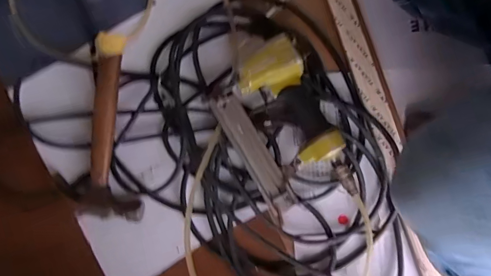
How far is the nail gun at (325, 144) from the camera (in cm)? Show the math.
Opposite edges: (264, 43), (335, 159)
True size across the line of sight ~ 21.0 cm
Size in the image = sqrt((335 - 264)**2 + (159 - 43)**2) = 136 px
Focal length ~ 370 px
Distance = focal length * true size / size in the image = 370 * 21.0 / 136 = 57.1 cm
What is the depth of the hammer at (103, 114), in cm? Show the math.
Opposite edges: (100, 31), (118, 214)
True size across the line of sight ~ 29.4 cm
Size in the image = sqrt((118 - 100)**2 + (214 - 31)**2) = 184 px
Distance = focal length * true size / size in the image = 370 * 29.4 / 184 = 59.1 cm
